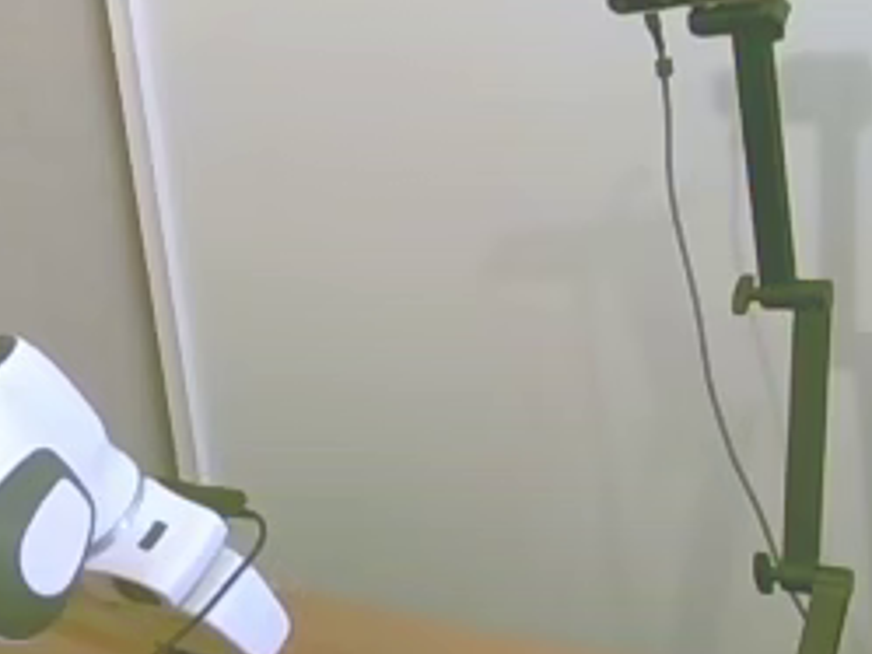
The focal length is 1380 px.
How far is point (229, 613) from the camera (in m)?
0.834
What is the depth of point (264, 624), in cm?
85.1
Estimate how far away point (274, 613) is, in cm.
85.7
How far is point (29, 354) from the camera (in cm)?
79.9
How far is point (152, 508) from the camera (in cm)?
85.2
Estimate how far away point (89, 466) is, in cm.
81.7
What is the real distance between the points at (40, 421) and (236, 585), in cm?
15.9
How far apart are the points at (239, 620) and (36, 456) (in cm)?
16.8
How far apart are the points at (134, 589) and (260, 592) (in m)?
0.079
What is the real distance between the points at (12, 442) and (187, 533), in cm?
12.8
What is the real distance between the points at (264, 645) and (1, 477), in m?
0.206
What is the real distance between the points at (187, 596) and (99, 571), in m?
0.055
